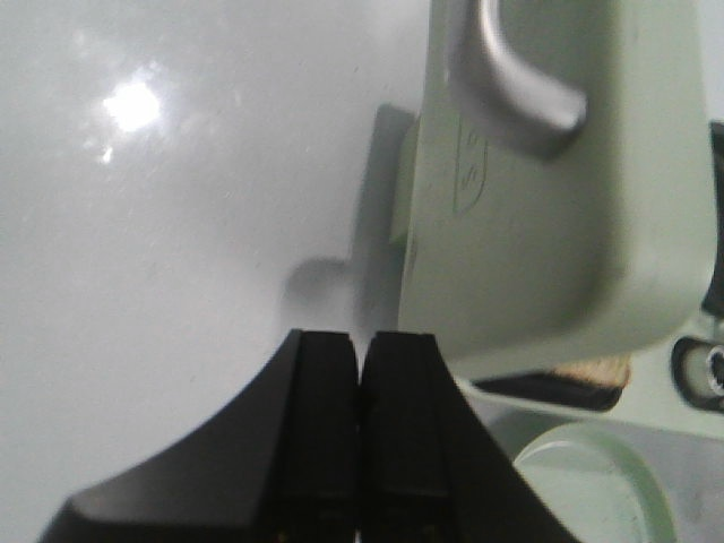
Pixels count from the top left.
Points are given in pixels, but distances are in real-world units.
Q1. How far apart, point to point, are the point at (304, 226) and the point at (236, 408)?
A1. Around 29.2 cm, point to point.

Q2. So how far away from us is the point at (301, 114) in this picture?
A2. That's 39.7 cm.

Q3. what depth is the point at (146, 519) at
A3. Looks like 5.9 cm.

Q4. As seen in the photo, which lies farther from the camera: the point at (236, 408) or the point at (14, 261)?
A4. The more distant is the point at (14, 261).

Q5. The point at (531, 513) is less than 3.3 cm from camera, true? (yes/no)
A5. no

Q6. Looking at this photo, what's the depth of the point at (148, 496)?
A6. 6.4 cm or so.

